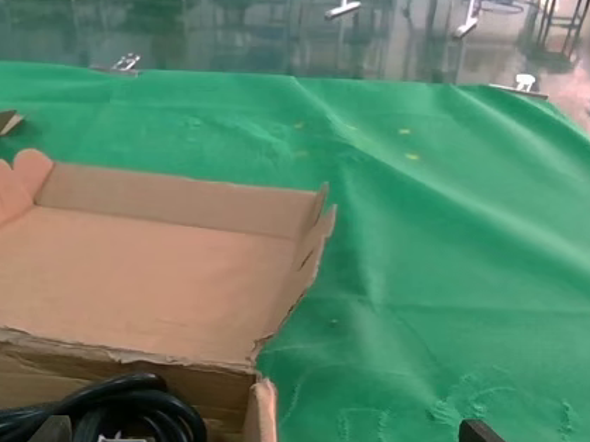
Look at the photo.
How far does pixel <362, 240> sit from pixel <204, 134> in mm? A rough figure will do. Return JSON. Answer: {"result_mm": 231}
What distance is pixel <473, 308> from the camera at in mm? A rough figure will do. Return JSON. Answer: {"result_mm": 355}
Pixel <299, 17> from pixel <517, 69>, distance in mm? A rough figure will do. Return JSON. Answer: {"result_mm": 1318}
I'm trying to figure out if pixel <204, 134> or pixel <362, 240> is closer to the camera. Which? Return JSON. Answer: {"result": "pixel <362, 240>"}
Pixel <521, 44> closer than 6000 mm to the lens? Return JSON. Answer: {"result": true}
